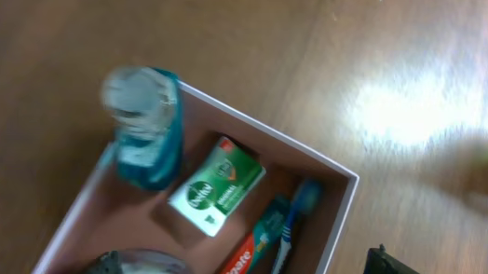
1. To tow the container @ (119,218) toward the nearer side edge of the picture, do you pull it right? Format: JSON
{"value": "no"}
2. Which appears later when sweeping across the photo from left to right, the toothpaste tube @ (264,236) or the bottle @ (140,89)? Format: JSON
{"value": "the toothpaste tube"}
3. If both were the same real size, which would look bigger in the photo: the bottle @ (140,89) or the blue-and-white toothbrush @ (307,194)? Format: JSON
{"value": "the bottle"}
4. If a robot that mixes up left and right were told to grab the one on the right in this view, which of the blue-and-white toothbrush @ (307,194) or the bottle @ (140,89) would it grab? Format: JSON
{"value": "the bottle"}
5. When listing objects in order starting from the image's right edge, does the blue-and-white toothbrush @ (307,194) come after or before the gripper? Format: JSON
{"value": "before"}
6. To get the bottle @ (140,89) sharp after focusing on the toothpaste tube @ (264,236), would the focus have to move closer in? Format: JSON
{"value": "yes"}
